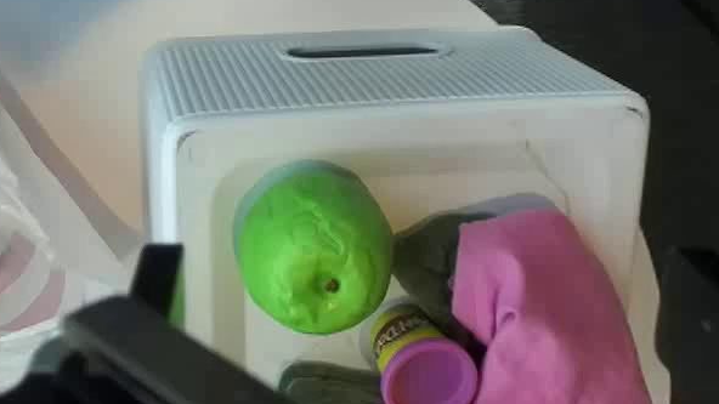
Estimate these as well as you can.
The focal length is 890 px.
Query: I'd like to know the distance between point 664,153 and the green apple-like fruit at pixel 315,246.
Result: 122.5 centimeters
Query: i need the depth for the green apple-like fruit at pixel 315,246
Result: 41.9 centimeters
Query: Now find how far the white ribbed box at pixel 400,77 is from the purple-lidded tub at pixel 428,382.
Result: 16.8 centimeters
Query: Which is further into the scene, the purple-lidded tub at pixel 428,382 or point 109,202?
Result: point 109,202
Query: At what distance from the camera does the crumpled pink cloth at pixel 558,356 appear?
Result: 46.2 centimeters
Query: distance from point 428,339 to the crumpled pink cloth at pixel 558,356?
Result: 6.4 centimeters
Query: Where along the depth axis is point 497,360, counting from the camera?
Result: 47.0 centimeters
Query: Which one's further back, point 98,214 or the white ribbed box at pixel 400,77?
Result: point 98,214
